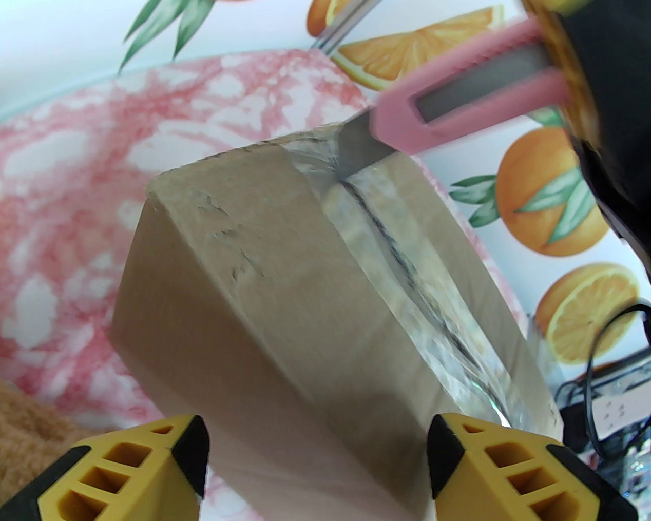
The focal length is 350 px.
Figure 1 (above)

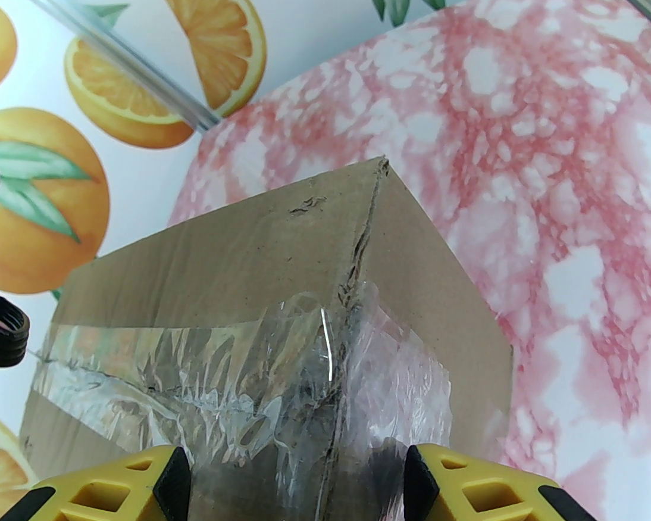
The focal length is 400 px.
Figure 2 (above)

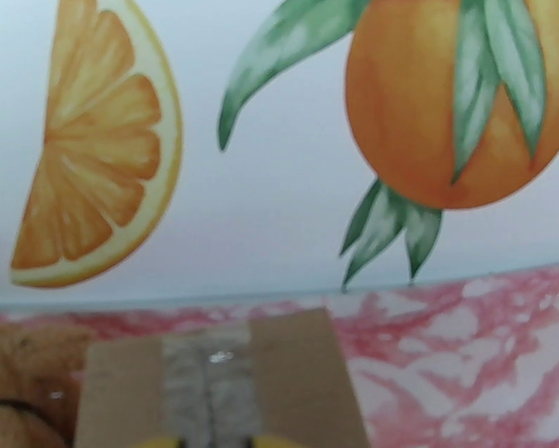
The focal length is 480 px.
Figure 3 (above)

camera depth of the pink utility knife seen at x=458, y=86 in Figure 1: 8.5 centimeters
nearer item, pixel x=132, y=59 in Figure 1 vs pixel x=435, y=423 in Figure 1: Pixel x=435, y=423 in Figure 1
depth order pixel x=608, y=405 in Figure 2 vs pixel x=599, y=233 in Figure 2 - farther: Pixel x=599, y=233 in Figure 2
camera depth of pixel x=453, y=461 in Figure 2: 7.9 centimeters
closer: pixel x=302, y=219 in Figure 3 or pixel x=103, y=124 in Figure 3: Pixel x=103, y=124 in Figure 3
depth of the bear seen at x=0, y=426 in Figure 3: 24.0 centimeters
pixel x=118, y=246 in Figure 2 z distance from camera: 52.3 centimeters
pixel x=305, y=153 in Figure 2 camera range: 44.0 centimeters
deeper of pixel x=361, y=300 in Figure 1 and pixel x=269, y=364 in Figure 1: Pixel x=361, y=300 in Figure 1
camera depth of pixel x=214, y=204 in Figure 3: 44.3 centimeters
